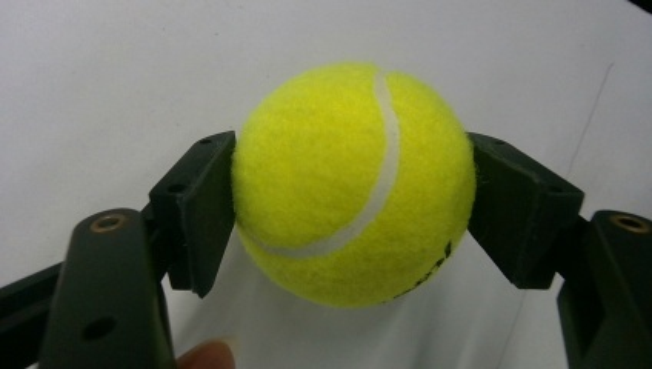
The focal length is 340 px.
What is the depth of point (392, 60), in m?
0.165
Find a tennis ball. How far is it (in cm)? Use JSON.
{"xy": [354, 169], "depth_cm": 7.7}
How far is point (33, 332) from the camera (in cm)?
6.3
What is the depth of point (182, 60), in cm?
14.3
